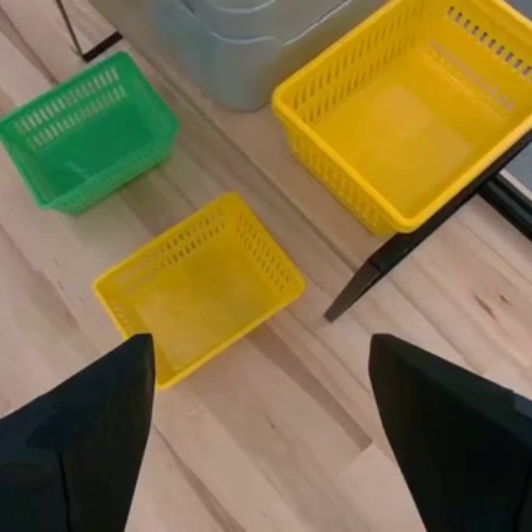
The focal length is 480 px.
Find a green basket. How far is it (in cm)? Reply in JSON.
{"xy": [90, 133], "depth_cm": 52.2}
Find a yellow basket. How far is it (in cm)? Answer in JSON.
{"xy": [209, 280], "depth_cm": 46.9}
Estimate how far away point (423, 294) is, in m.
0.460
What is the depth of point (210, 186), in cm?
50.0
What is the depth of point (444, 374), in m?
0.082
